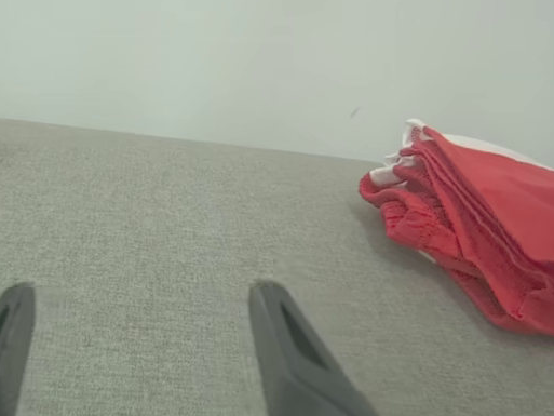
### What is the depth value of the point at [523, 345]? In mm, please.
about 295 millimetres

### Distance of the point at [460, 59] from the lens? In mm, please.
about 684 millimetres

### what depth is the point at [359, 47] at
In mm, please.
about 652 millimetres

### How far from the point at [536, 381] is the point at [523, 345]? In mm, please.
about 24 millimetres

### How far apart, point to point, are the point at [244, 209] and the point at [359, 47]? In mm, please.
about 364 millimetres

